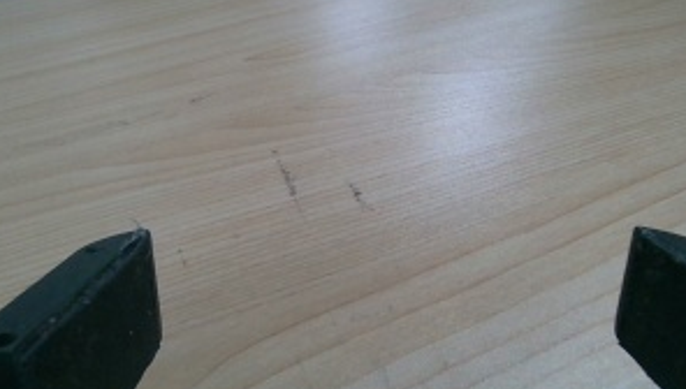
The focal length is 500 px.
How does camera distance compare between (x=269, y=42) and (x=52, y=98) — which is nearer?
(x=52, y=98)

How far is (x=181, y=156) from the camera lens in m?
0.208

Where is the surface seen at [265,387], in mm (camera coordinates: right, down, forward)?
(-21, 52, 131)

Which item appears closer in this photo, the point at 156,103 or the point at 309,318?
the point at 309,318

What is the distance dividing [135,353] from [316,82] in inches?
7.11

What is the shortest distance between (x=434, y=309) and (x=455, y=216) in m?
0.040

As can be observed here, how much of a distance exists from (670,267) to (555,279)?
8.6cm

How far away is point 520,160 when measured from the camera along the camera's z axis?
0.633 feet

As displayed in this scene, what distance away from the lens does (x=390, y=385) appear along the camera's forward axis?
13.0cm

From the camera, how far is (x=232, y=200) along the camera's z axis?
18.6cm

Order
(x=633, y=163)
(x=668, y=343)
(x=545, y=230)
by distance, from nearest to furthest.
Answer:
1. (x=668, y=343)
2. (x=545, y=230)
3. (x=633, y=163)

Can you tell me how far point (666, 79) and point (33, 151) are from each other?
0.281 metres

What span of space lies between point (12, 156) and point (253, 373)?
0.158 m

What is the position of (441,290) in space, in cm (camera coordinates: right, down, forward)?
(3.0, 2.9, 15.2)

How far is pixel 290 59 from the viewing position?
0.263 m

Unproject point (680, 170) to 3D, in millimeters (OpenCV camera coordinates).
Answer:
(122, -9, 184)

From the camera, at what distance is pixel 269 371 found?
0.135m

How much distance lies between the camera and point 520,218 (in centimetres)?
17.1

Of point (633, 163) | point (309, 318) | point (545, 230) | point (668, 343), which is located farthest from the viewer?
point (633, 163)

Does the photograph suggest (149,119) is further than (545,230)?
Yes

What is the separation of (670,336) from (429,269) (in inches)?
3.49

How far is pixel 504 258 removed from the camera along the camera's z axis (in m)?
0.159

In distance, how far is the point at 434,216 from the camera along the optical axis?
17.5 centimetres
